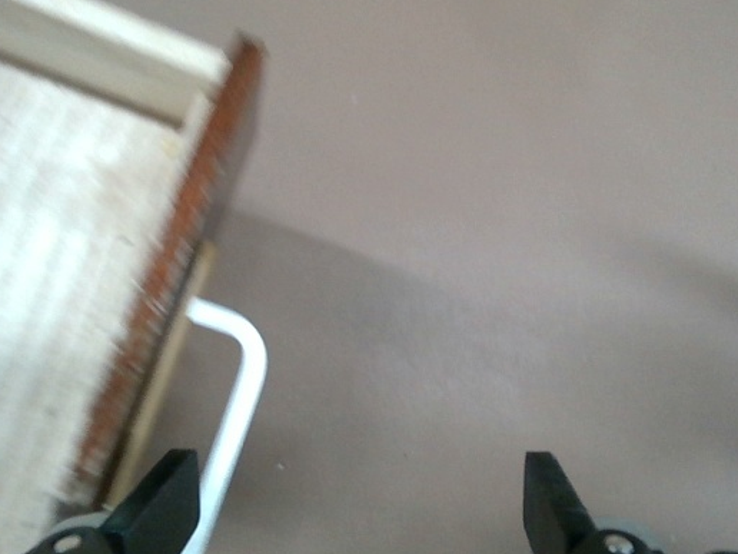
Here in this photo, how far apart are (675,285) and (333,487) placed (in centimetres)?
27.6

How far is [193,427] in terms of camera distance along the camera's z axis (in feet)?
1.07

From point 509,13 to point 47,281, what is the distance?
1.148 ft

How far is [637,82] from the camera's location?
409 mm

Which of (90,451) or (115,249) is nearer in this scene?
(90,451)

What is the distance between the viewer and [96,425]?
0.15 meters

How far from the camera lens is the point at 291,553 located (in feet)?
1.06

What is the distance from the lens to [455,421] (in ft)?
1.15

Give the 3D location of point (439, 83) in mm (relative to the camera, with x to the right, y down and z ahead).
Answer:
(49, -135, 382)

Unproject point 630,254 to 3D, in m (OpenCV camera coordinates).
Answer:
(0.187, -0.016, 0.387)

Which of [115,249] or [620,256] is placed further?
[620,256]

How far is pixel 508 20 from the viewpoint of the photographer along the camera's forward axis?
398 millimetres

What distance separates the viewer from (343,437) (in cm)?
33.8

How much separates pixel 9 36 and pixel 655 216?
39.2 cm

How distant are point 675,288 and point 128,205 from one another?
35.9cm

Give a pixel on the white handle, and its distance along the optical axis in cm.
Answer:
(235, 392), 33.2 cm

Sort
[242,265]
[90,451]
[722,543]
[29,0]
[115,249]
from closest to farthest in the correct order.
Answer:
[90,451] → [29,0] → [115,249] → [242,265] → [722,543]

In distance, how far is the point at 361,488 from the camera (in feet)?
1.10
